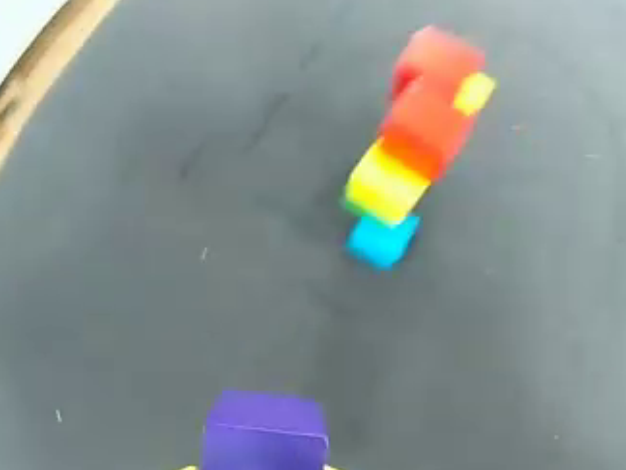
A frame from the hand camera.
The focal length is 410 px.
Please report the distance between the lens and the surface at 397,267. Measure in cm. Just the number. 26.5
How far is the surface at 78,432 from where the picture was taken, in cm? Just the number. 23.8
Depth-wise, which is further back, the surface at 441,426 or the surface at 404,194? surface at 441,426
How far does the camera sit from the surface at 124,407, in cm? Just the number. 24.4
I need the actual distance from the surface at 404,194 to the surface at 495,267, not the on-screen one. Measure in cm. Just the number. 12.4
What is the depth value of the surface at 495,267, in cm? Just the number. 26.4
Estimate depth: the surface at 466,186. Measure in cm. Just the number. 27.8
